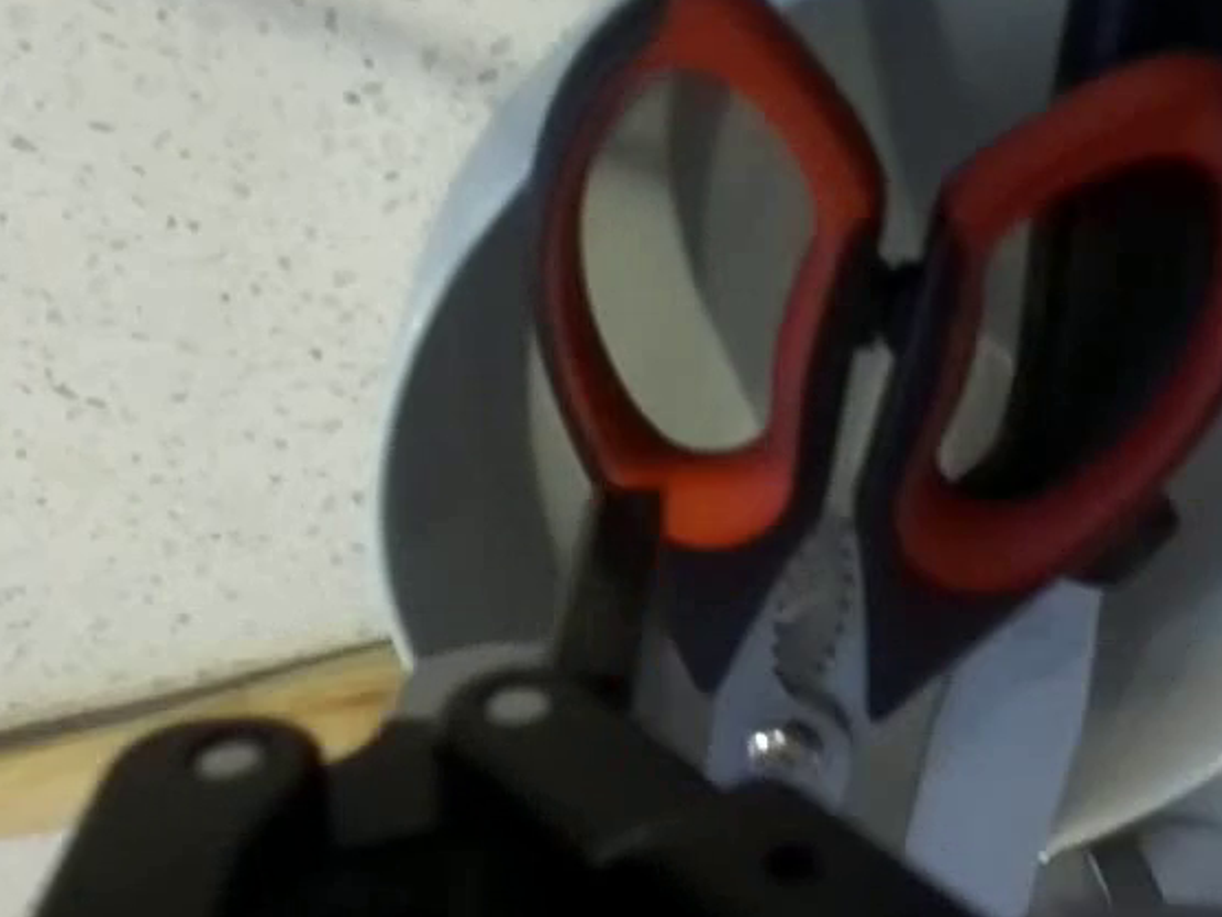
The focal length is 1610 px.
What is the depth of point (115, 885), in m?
0.097
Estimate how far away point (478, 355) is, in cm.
23.4
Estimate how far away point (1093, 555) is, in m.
0.222
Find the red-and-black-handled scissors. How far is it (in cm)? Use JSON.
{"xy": [965, 548], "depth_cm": 21.7}
